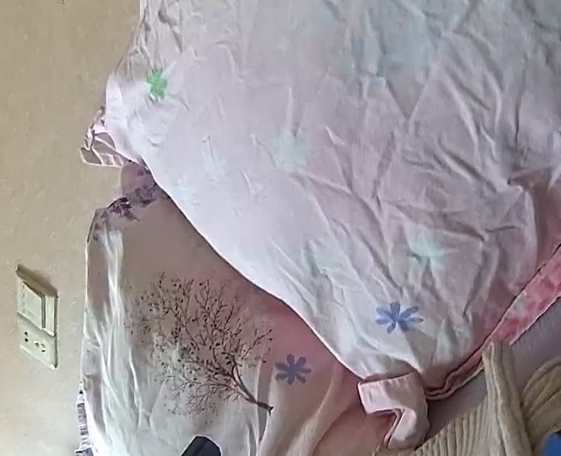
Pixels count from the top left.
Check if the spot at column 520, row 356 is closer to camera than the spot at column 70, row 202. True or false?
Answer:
true
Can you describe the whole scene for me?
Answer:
Two wrinkled pale pink cloth items, printed with flowers and one with a bare tree, lie next to a beige wall. The wall has a switch and socket plate on it, and some cream knitted fabric is in the lower right corner. A small dark object pokes in at the bottom edge.
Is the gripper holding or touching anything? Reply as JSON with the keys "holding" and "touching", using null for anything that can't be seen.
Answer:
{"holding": null, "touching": null}
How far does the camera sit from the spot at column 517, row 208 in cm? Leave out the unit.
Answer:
18
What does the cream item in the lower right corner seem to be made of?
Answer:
Knitted yarn
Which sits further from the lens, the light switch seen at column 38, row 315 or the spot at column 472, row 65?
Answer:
light switch seen at column 38, row 315
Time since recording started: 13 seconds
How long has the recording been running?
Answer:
13 seconds
